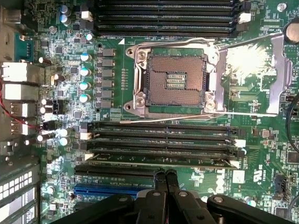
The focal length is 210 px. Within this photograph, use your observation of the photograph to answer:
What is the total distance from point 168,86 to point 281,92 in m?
0.10

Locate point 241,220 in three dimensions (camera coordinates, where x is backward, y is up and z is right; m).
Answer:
(-0.086, -0.047, 0.040)

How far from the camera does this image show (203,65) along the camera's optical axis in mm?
203

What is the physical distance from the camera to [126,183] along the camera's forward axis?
214 millimetres

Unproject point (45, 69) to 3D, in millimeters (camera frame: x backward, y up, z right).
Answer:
(-217, 44, -110)

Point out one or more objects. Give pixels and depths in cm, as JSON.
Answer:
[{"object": "ram", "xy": [161, 158], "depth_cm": 20.6}, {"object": "motherboard", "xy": [31, 22], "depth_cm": 20.8}]

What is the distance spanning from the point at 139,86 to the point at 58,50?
0.09m

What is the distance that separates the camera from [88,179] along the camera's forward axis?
217 mm

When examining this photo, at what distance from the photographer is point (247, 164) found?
8.07 inches

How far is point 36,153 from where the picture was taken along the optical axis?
220mm

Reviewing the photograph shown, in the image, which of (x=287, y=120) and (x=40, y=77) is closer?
(x=287, y=120)

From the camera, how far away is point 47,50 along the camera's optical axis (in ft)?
0.71

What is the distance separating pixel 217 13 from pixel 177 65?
62 millimetres

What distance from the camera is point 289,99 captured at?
0.19 metres

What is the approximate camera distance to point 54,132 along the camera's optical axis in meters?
0.22

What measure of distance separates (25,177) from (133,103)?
0.420ft

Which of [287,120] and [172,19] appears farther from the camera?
[172,19]
